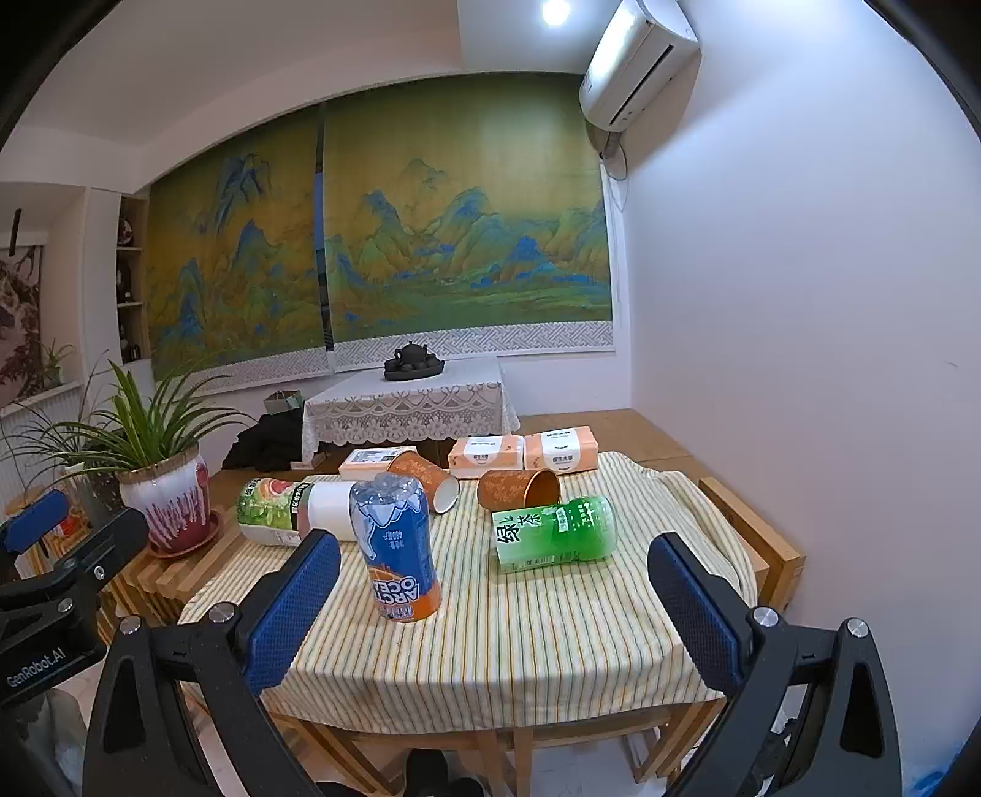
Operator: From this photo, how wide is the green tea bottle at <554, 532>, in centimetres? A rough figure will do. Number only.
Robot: 6
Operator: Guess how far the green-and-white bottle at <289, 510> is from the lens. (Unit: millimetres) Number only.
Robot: 370
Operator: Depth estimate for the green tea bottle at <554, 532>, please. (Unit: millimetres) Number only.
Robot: 342
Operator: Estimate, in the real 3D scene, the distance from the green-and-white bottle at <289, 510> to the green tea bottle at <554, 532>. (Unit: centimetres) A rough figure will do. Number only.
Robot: 29
